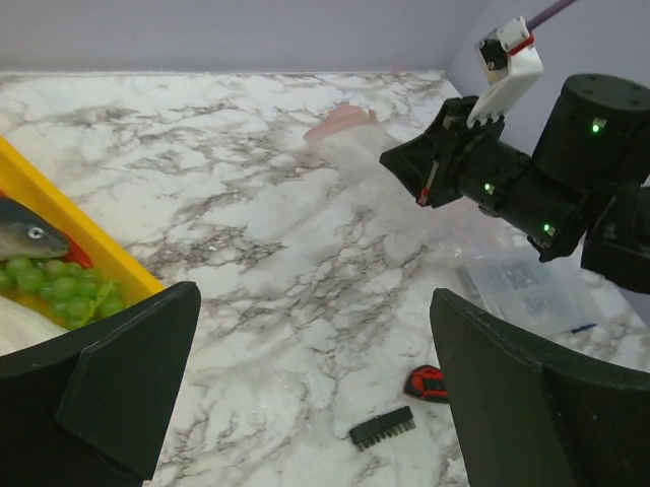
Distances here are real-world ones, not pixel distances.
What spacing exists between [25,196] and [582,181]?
0.493 metres

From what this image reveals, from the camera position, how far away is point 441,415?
1.496ft

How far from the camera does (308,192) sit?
56.7 cm

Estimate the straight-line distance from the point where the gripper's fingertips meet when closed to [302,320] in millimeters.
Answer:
318

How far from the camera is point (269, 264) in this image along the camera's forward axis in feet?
1.587

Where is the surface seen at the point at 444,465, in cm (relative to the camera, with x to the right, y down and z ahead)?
(12.6, 23.5, 42.7)

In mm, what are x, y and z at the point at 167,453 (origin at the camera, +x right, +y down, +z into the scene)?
(-142, 181, 347)

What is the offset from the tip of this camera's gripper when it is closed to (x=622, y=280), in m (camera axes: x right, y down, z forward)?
(0.222, 0.005, 0.139)

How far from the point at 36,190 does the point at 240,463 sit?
0.321 meters

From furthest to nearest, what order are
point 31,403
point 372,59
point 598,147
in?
point 372,59, point 598,147, point 31,403

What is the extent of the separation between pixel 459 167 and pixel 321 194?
256 mm

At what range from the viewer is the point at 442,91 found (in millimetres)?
857

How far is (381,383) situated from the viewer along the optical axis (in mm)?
452

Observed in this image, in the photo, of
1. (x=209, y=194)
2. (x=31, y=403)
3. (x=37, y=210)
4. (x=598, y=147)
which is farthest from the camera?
(x=209, y=194)

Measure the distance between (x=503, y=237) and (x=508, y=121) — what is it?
314 mm

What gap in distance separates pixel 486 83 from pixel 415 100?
18.6 cm

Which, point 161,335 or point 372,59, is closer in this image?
point 161,335

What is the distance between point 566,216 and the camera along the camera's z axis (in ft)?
0.965

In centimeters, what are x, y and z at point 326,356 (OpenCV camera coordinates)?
(-0.1, 12.2, 44.6)

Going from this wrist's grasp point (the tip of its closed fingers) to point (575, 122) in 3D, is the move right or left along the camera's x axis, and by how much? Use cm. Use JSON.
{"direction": "right", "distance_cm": 17.0}

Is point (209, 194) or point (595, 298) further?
point (595, 298)

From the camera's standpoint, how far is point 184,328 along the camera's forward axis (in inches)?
5.38

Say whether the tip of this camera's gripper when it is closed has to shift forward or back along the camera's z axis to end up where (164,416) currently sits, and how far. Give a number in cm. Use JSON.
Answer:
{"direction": "back", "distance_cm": 2.8}

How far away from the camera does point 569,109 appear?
0.855 feet

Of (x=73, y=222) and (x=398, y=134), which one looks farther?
(x=398, y=134)

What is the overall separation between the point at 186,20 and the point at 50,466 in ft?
2.029

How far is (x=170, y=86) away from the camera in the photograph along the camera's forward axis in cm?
58.2
